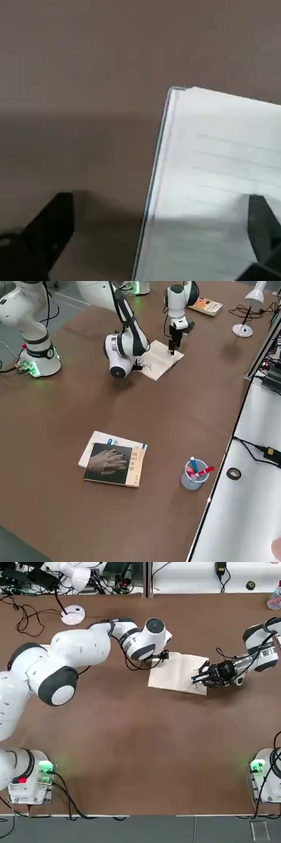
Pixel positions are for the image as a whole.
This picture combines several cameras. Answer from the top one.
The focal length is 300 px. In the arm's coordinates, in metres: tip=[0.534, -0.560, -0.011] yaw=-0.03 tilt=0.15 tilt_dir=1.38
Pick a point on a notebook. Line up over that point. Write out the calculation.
Notebook: pixel (276, 174)
Going straight down, the gripper lands at: (162, 198)
Offset right in the image ≈ 0.056 m
Offset up in the image ≈ 0.016 m
Image right, in the arm's axes = (cos(yaw), sin(yaw)) = (cos(-0.03), sin(-0.03)) = (1.000, -0.030)
Image up, in the arm's axes = (-sin(yaw), cos(yaw)) = (0.030, 1.000)
Move = offset right × image right + offset up × image up = 0.056 × (1.000, -0.030) + 0.016 × (0.030, 1.000) = (0.056, 0.014) m
Goal = tip + move = (0.534, -0.560) + (0.056, 0.014) = (0.590, -0.546) m
Distance to move = √(0.056² + 0.014²) = 0.058 m
Already lined up (within 0.02 m)? 0.058 ≥ 0.02, so no
